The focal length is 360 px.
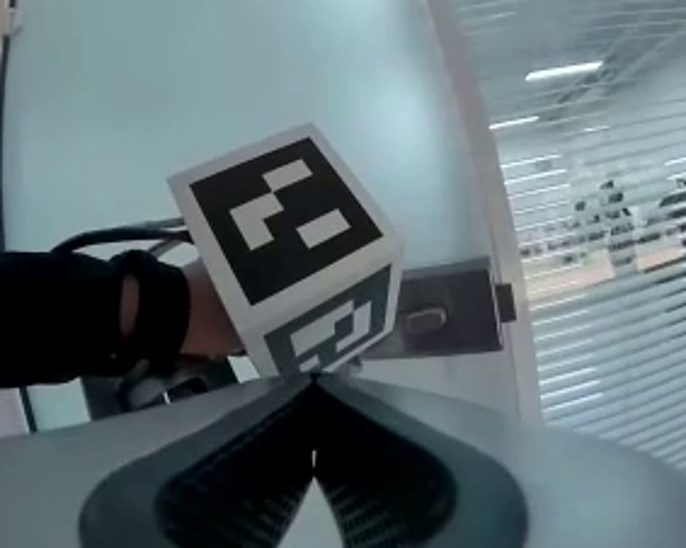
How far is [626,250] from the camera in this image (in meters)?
0.448

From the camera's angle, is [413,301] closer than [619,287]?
Yes

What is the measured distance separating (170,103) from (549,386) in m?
0.700

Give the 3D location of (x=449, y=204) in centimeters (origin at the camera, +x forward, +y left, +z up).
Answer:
(47.9, -14.5, 9.0)

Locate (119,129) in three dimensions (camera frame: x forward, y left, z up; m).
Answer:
(0.511, 0.374, 0.227)

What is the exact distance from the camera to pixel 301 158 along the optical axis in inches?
5.28

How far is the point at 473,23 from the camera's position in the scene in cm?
43.1

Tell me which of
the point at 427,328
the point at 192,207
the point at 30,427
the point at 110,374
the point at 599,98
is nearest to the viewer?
the point at 192,207

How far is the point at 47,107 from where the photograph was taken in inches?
20.62

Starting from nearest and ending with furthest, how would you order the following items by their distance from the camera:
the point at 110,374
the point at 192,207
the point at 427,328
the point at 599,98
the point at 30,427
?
1. the point at 192,207
2. the point at 110,374
3. the point at 427,328
4. the point at 599,98
5. the point at 30,427

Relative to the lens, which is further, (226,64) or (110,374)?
(226,64)

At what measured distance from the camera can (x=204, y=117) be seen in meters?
0.494

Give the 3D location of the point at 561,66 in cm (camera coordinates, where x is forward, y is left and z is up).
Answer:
(42.6, -32.0, 27.9)

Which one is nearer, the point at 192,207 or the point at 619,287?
the point at 192,207

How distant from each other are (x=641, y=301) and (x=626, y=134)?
237mm

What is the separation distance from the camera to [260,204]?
0.408 feet

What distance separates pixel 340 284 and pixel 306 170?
4.5 cm

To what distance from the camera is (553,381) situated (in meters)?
0.478

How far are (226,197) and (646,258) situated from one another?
0.570m

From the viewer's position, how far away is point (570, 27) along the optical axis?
1.365ft

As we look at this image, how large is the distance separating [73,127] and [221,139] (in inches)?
12.21

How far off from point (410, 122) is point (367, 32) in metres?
0.154

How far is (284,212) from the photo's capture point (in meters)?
0.125
